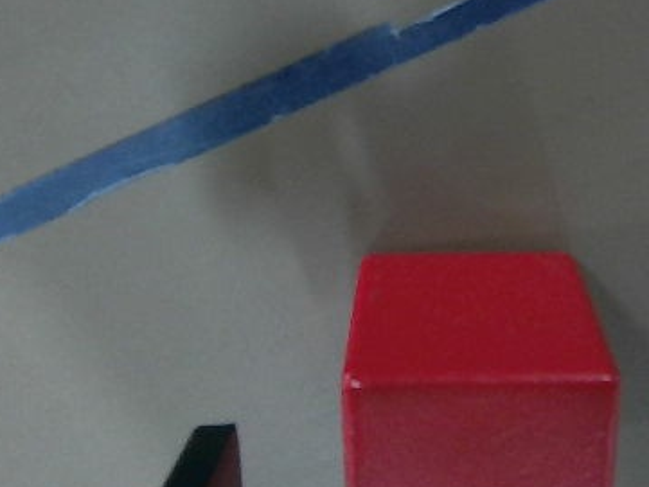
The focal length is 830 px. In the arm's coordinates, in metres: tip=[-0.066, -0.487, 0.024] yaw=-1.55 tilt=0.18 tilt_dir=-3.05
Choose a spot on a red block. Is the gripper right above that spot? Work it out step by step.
Red block: at (480, 374)
Spot straight below the gripper: (488, 438)
Gap right in the picture ≈ -0.002 m
Gap up in the picture ≈ 0.020 m
Picture right, in the arm's axes = (cos(yaw), sin(yaw)) = (cos(-1.55), sin(-1.55)) = (0.021, -1.000)
Picture up, in the arm's axes = (-sin(yaw), cos(yaw)) = (1.000, 0.021)
Move = gap right × picture right + gap up × picture up = -0.002 × (0.021, -1.000) + 0.020 × (1.000, 0.021) = (0.020, 0.002) m
Target = tip + move = (-0.066, -0.487) + (0.020, 0.002) = (-0.046, -0.485) m
Length of the move = √(0.020² + 0.002²) = 0.02010 m
Lined up (within 0.02 m)? 0.02010 ≥ 0.02, so no
